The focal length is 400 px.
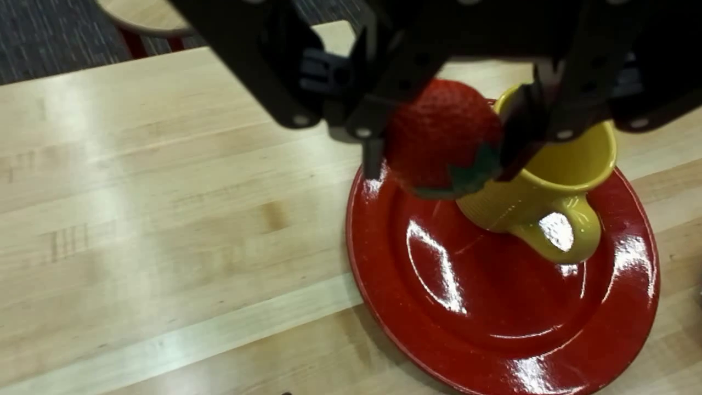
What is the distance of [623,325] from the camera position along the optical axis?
0.929ft

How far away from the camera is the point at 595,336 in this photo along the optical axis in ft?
0.920

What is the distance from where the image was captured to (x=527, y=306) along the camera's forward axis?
0.293m

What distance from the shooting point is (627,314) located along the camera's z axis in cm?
28.7

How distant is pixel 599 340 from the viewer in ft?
0.913
